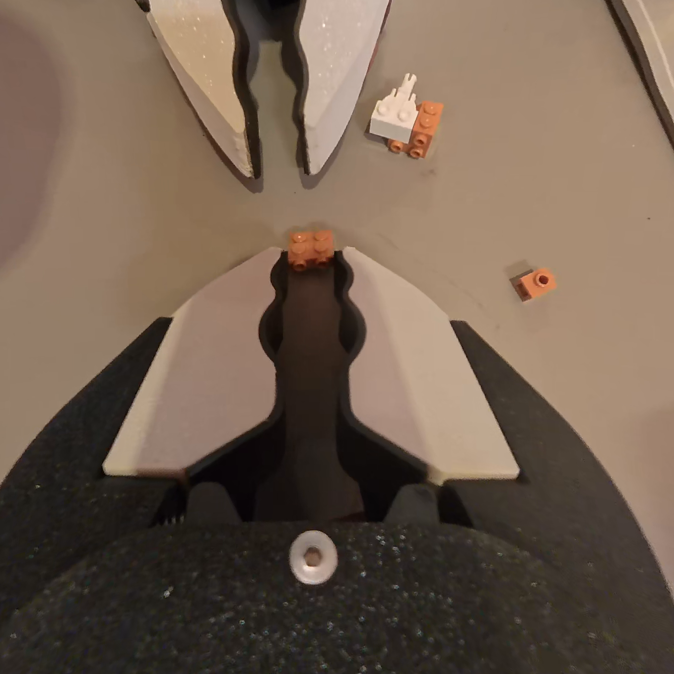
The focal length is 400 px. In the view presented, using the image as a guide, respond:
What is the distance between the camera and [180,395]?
0.249ft

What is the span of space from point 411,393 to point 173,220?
124mm

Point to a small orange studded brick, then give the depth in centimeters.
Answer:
(311, 249), 14.0 centimeters

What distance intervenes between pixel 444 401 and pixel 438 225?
9.4cm

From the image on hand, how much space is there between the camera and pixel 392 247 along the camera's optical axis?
0.498ft

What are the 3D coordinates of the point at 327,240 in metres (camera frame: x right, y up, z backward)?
(-0.003, 0.036, -0.141)

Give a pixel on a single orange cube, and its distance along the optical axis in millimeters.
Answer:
[534,284], 142 millimeters

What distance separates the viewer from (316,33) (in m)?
0.104

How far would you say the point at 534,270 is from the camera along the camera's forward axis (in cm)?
15.0

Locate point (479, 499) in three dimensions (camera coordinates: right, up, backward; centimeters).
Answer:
(2.1, -2.3, -6.6)

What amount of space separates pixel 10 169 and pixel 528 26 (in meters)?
0.233

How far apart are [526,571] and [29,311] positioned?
0.178 metres

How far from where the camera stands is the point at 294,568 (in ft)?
0.176

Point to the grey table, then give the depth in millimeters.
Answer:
(42,197), 156 millimeters

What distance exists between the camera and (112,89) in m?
0.160

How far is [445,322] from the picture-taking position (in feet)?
0.317

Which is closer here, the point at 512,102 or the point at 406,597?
the point at 406,597

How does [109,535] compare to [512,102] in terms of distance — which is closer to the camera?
[109,535]

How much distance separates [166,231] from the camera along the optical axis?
0.505ft

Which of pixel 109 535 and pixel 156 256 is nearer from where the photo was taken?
pixel 109 535
